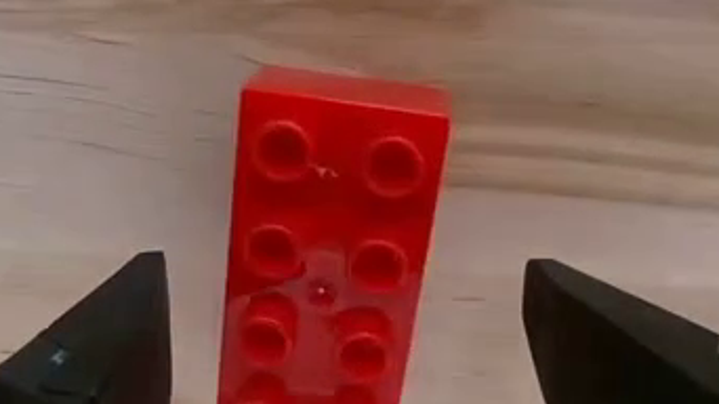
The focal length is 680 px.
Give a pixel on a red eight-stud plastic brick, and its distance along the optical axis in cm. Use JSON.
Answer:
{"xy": [329, 264], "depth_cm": 11.0}

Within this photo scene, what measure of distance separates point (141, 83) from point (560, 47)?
0.07 m

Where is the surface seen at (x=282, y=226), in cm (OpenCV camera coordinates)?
(-1.2, 0.4, 10.7)

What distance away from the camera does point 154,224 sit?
0.431 feet

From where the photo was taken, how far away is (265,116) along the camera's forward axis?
102mm

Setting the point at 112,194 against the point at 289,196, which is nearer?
the point at 289,196

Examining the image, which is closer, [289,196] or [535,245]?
[289,196]

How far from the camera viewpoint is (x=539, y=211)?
0.13 metres

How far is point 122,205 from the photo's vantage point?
13.0 centimetres

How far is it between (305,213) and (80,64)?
0.05 m

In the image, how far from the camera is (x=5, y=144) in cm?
12.7

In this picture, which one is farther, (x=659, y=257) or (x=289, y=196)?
(x=659, y=257)

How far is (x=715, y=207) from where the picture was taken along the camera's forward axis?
0.408ft

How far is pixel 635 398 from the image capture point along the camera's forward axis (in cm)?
7.8

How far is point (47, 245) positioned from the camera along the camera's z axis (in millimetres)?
134

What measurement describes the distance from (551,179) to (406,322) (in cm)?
3.7

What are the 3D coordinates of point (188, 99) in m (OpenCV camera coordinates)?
(-0.031, -0.019, 0.122)

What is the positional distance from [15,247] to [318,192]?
70mm
